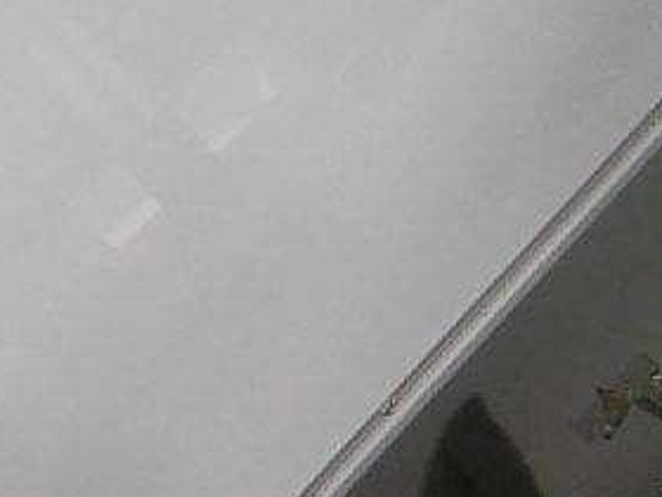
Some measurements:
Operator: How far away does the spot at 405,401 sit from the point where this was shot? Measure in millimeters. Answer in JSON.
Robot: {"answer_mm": 438}
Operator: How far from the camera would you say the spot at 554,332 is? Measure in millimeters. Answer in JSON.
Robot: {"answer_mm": 1139}
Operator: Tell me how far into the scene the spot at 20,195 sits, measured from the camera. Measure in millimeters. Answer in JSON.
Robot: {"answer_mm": 302}
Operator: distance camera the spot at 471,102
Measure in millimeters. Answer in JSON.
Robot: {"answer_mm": 402}
